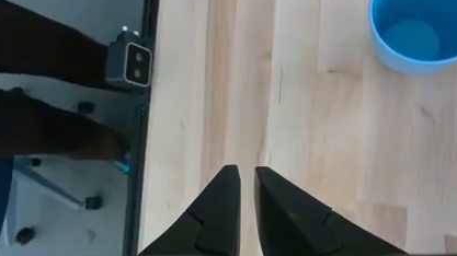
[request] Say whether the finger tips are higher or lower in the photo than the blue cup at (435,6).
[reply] Lower.
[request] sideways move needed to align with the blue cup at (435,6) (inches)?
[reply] 6.7 in to the right.
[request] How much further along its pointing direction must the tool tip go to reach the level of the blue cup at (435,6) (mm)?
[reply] 216 mm.
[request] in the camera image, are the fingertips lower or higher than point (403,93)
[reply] Lower.
